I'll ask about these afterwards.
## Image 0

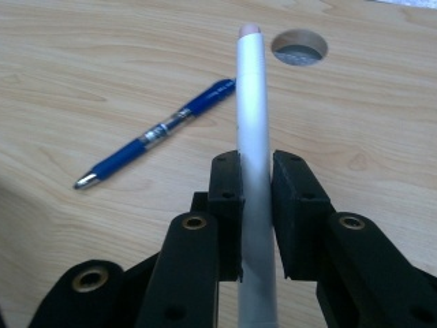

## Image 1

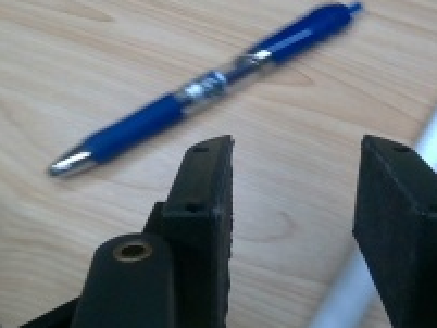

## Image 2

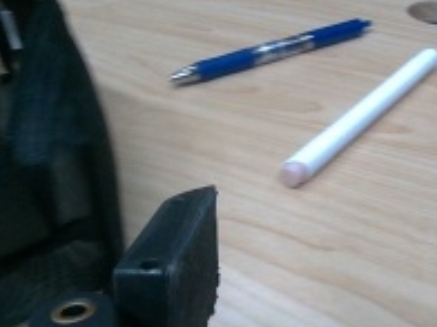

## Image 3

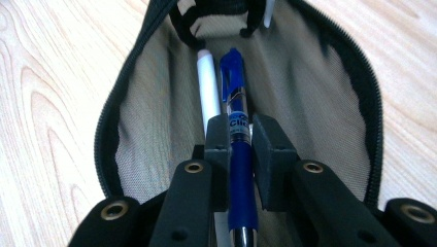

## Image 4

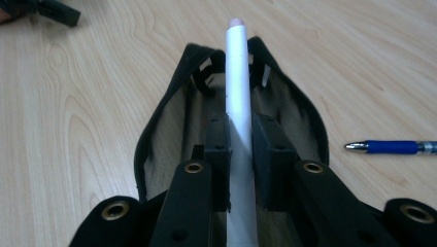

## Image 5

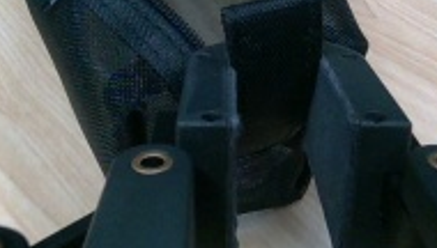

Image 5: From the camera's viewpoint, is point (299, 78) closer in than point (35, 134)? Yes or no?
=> Yes
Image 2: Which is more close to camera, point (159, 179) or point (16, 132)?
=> Point (16, 132)
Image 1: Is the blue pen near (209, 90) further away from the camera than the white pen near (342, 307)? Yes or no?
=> Yes
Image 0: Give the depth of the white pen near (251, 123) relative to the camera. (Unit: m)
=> About 0.098 metres
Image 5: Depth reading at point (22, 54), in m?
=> About 0.209 metres
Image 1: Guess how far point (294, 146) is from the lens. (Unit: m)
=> About 0.181 metres
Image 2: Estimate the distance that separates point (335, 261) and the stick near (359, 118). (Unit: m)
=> About 0.087 metres
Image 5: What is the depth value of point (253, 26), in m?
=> About 0.086 metres
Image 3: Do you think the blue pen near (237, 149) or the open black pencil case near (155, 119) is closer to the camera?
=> The blue pen
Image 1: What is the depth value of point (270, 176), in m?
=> About 0.175 metres
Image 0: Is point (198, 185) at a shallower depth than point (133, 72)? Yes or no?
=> Yes
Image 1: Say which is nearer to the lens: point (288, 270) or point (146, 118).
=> Point (288, 270)
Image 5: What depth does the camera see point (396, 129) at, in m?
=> About 0.074 metres
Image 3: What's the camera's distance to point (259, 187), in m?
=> About 0.088 metres
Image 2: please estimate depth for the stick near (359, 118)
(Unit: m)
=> About 0.238 metres
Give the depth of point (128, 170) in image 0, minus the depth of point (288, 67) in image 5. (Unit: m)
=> 0.121 metres
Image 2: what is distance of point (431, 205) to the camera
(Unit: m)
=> About 0.198 metres
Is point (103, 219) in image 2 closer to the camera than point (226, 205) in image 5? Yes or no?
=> No
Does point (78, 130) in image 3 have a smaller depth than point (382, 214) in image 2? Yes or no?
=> Yes
